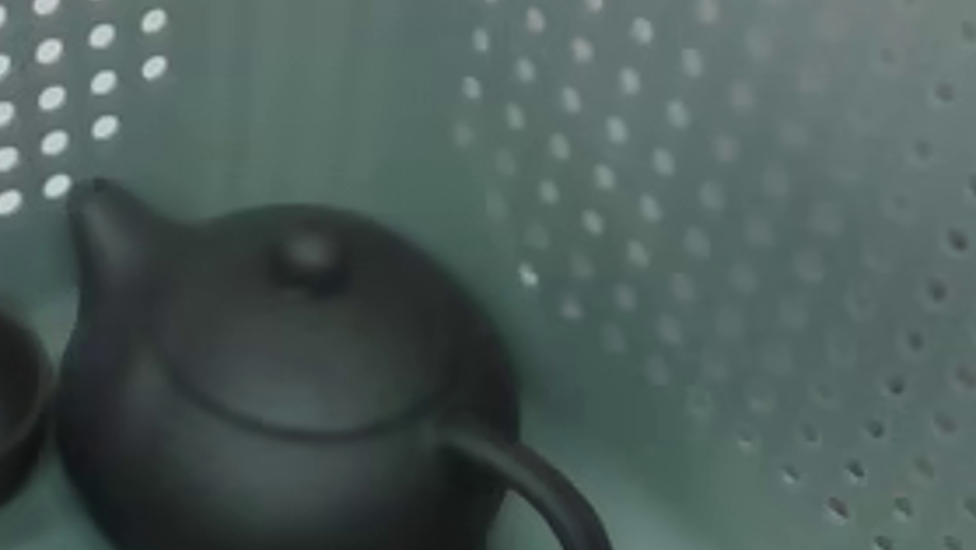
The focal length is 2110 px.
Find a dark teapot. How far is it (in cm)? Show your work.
Location: (288, 397)
Endpoints: (61, 388), (517, 431)
Apparent span = √((517 - 61)² + (431 - 388)²) = 458 px
Physical span ≈ 8.2 cm
Depth = focal length · physical span / apparent span = 2110 · 8.2 / 458 = 37.8 cm
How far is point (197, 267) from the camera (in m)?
0.383
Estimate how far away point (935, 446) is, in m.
0.344
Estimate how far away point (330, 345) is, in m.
0.365
